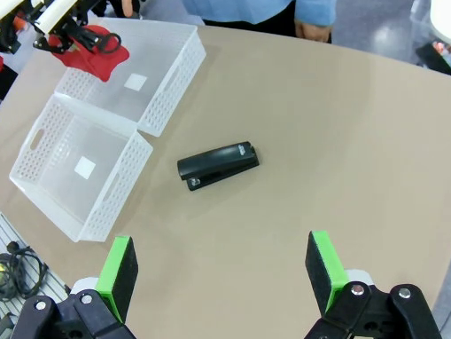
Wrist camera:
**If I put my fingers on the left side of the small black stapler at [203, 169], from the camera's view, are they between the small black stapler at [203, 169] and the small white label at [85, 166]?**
Yes.

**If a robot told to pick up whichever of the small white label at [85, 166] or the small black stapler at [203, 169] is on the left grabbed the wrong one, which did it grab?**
The small black stapler.

